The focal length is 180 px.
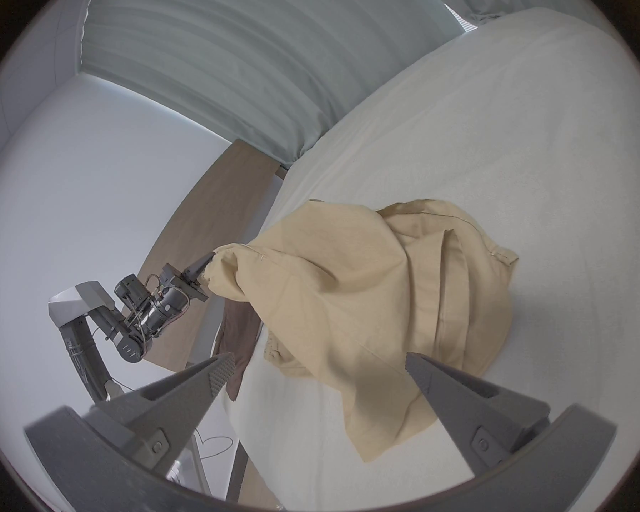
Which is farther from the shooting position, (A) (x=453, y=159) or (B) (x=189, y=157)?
(B) (x=189, y=157)

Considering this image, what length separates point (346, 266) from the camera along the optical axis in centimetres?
17.7

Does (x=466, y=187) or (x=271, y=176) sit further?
(x=271, y=176)

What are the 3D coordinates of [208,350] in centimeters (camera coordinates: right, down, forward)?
(-55.1, 45.9, 76.1)

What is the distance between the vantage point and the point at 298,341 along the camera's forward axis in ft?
0.581

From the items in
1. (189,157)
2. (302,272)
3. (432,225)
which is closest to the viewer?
(432,225)

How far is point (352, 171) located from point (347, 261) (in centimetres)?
34.8

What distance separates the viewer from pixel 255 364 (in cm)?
37.8

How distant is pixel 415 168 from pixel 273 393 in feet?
1.494

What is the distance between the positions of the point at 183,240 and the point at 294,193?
0.632 meters

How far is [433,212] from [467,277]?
0.071m

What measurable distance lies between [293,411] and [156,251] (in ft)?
3.207

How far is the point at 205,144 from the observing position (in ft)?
3.607

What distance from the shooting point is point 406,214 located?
18.0cm

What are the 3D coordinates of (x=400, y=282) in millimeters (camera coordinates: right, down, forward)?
(63, 20, 135)

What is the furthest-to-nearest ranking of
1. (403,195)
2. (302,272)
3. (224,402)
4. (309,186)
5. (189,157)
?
(189,157) > (309,186) > (224,402) > (403,195) > (302,272)

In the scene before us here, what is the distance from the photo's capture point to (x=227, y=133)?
1136 mm

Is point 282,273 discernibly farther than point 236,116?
No

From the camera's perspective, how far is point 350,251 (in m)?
0.173

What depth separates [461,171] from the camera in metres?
0.190

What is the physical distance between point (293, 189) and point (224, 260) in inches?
26.30

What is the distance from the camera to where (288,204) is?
79.2 centimetres

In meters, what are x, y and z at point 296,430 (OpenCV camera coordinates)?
(-0.033, 0.246, 0.198)
